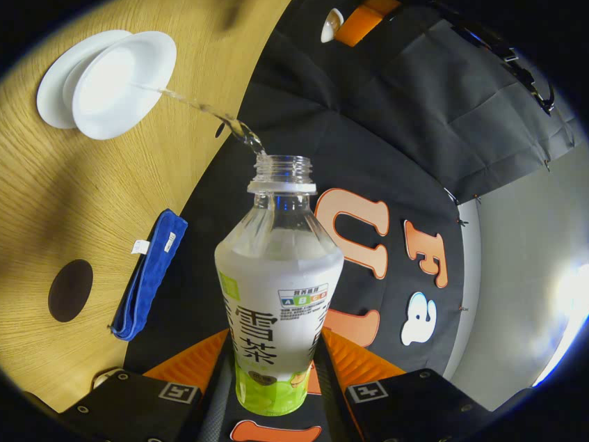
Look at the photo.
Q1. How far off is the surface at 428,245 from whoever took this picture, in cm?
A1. 94.3 centimeters or so.

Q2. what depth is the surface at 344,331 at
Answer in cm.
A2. 58.9 centimeters or so.

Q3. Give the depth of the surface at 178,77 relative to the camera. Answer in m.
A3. About 0.223 meters from the camera.

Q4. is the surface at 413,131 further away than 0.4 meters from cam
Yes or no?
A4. Yes

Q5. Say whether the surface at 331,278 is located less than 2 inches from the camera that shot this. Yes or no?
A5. No

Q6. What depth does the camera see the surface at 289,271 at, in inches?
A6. Estimated at 3.1 inches.

